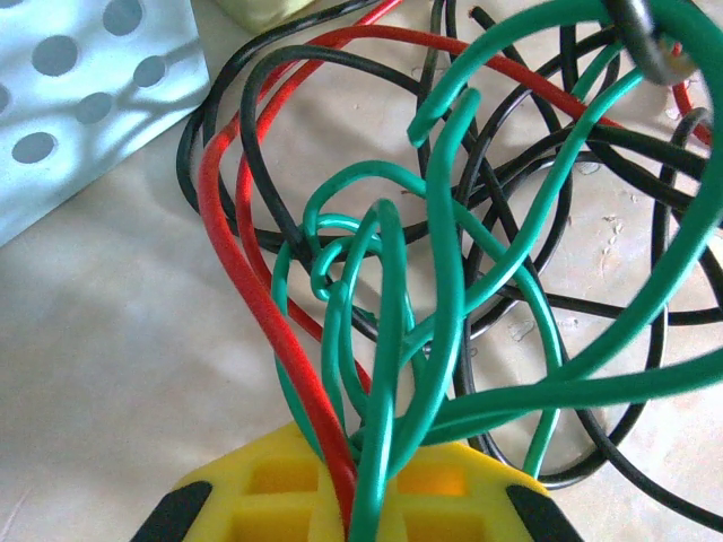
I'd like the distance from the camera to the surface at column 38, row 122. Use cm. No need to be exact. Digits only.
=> 9
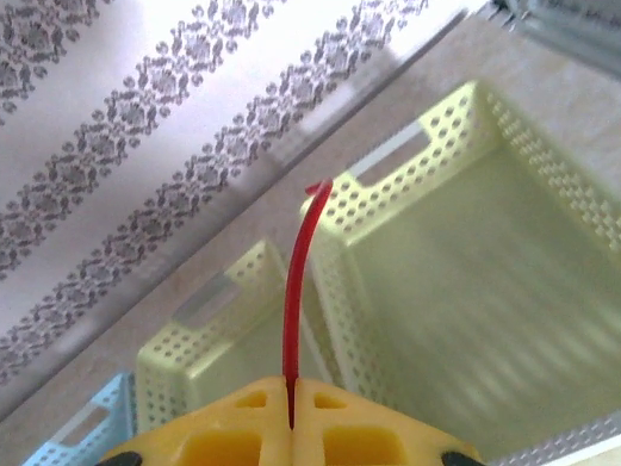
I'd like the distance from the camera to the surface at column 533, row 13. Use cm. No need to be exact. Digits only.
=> 58
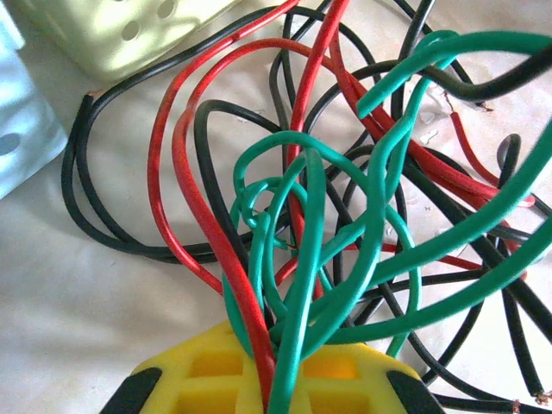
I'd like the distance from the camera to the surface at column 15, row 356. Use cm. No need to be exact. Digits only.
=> 10
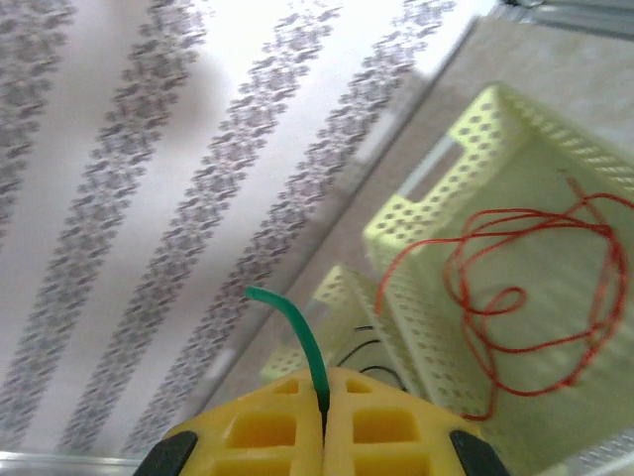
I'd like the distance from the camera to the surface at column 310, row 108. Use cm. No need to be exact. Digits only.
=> 57
